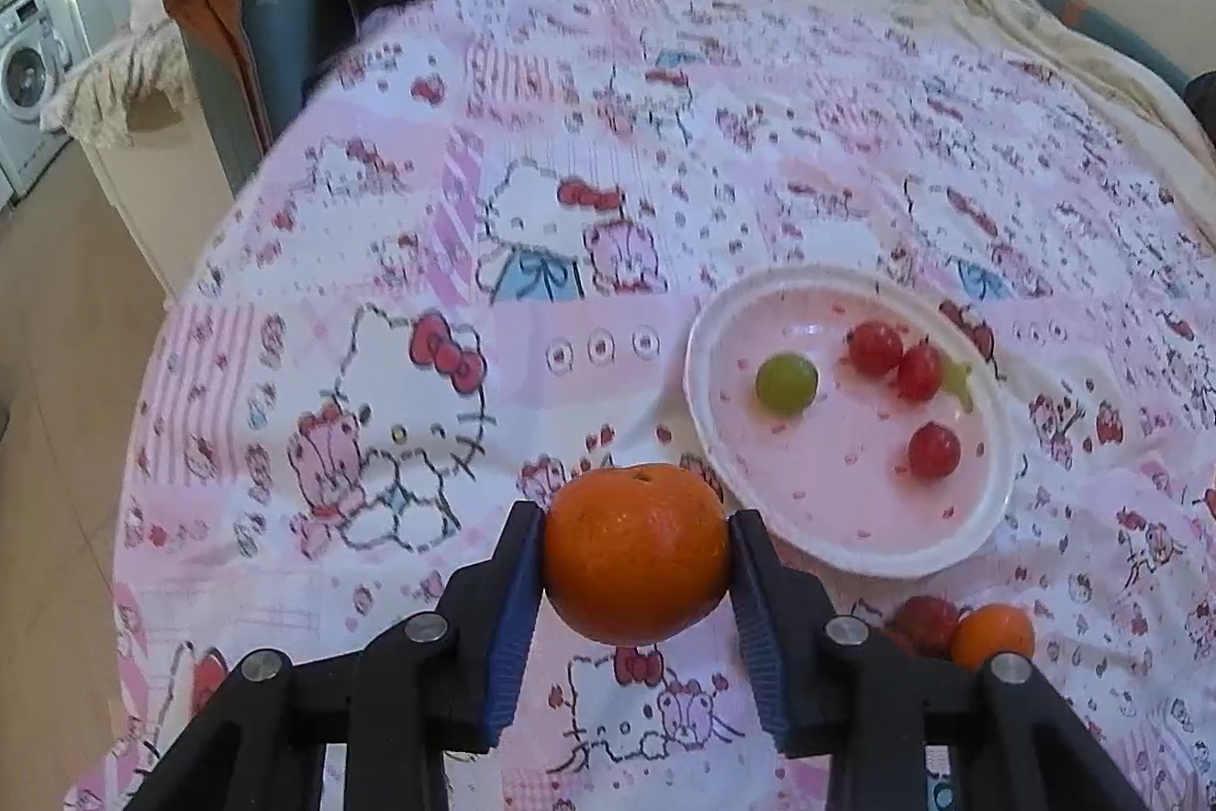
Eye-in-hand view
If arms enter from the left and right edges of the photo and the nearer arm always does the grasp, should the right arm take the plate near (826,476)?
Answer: yes
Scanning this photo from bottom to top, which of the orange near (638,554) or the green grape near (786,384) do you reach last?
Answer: the green grape
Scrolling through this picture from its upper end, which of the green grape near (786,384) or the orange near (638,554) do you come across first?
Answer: the green grape
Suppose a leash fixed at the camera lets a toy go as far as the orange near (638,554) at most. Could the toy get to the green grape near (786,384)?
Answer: no
